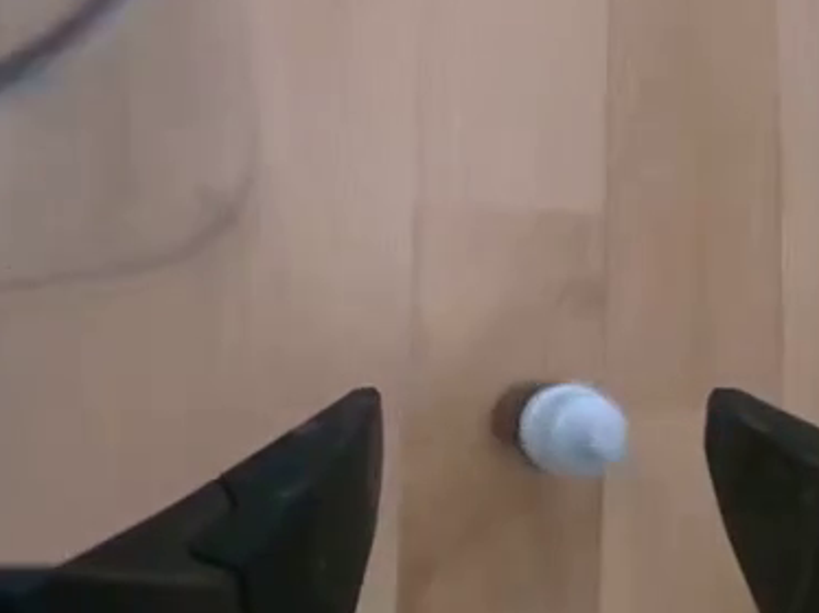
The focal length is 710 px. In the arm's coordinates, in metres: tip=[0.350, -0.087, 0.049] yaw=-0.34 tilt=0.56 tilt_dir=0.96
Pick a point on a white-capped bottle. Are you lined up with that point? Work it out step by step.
White-capped bottle: pixel (570, 428)
Spot straight below the gripper: (469, 434)
Gap right in the picture ≈ 0.018 m
Gap up in the picture ≈ 0.001 m
Picture right, in the arm's axes = (cos(yaw), sin(yaw)) = (cos(-0.34), sin(-0.34)) = (0.943, -0.333)
Picture up, in the arm's axes = (-sin(yaw), cos(yaw)) = (0.333, 0.943)
Move = gap right * picture right + gap up * picture up = 0.018 * (0.943, -0.333) + 0.001 * (0.333, 0.943) = (0.017, -0.005) m
New position = tip + move = (0.350, -0.087) + (0.017, -0.005) = (0.367, -0.092) m
Length of the move = sqrt(0.017^2 + (-0.005)^2) = 0.018 m
Lined up (within 0.02 m)? 0.018 < 0.02, so yes
